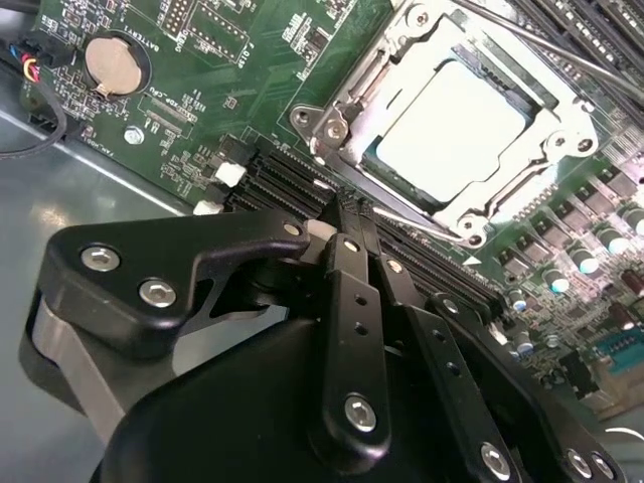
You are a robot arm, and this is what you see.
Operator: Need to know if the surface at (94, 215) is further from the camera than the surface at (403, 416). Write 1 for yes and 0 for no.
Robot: 1
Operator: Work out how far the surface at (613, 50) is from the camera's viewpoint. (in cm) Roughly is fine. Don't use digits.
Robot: thirteen centimetres
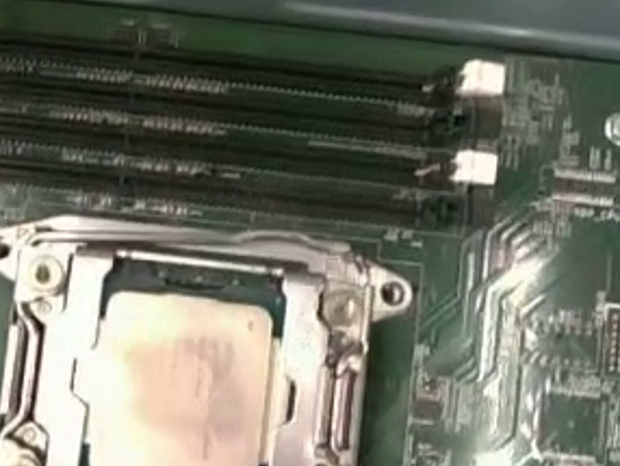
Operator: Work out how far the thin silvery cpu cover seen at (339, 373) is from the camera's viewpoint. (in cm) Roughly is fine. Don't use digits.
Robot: twenty centimetres
